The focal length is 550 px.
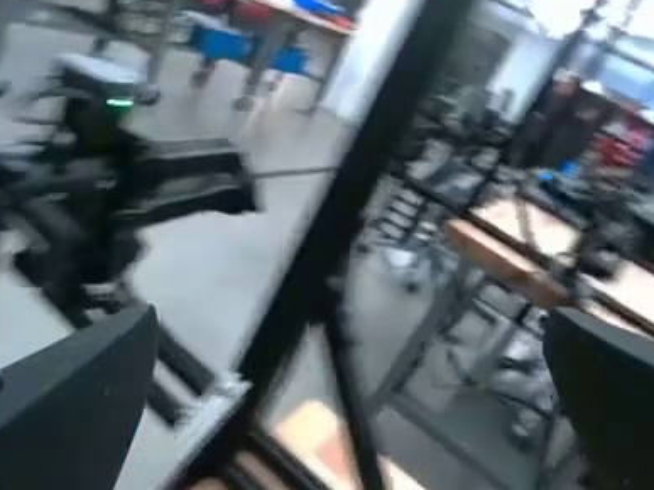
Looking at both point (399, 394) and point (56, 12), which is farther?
point (56, 12)

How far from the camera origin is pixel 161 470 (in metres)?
0.447

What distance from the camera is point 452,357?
2.382m

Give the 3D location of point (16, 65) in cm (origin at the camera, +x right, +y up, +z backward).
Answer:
(-185.8, 107.5, -317.1)

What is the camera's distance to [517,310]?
10.440ft

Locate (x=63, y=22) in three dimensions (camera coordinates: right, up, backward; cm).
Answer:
(-159.2, 134.1, -321.2)

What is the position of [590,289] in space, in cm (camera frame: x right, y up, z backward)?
(75.5, -12.8, -159.9)

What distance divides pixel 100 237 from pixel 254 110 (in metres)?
4.645

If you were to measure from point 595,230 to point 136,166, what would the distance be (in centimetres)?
133.0

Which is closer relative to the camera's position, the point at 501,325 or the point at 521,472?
the point at 521,472

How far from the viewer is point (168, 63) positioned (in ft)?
16.331

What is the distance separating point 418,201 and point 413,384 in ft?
2.314

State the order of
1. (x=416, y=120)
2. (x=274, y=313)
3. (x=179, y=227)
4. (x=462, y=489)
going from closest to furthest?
(x=416, y=120) → (x=274, y=313) → (x=462, y=489) → (x=179, y=227)

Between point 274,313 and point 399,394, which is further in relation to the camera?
point 399,394

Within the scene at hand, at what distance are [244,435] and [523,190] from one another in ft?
6.124

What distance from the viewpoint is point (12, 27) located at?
3440mm

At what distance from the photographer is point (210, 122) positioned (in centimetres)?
415.2

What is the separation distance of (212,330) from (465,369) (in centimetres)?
107.9

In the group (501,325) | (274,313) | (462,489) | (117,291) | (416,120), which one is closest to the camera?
(416,120)

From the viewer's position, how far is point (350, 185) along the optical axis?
0.402 m

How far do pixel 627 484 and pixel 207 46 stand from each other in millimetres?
4540

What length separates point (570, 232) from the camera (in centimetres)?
198.2

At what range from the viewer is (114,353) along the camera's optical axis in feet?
0.281
